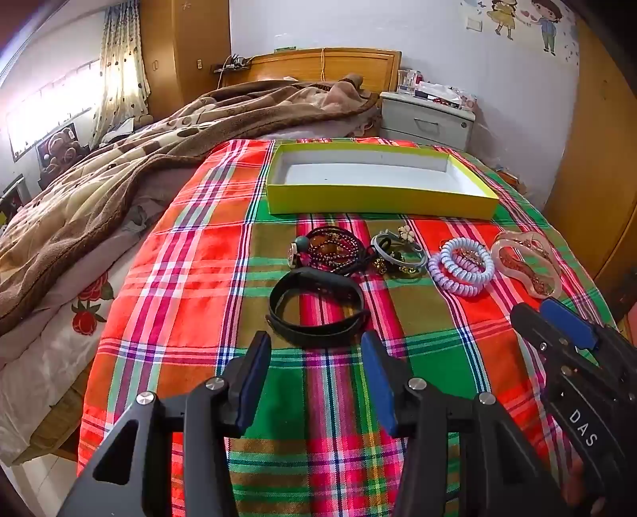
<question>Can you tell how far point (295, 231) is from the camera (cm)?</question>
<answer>22.1 cm</answer>
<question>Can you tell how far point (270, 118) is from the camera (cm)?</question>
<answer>58.4 cm</answer>
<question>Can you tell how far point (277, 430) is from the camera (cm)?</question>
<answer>10.8 cm</answer>
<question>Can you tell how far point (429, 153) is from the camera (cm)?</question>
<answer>32.9 cm</answer>
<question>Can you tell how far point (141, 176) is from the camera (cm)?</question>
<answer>36.5 cm</answer>
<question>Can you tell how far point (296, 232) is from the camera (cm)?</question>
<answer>22.0 cm</answer>
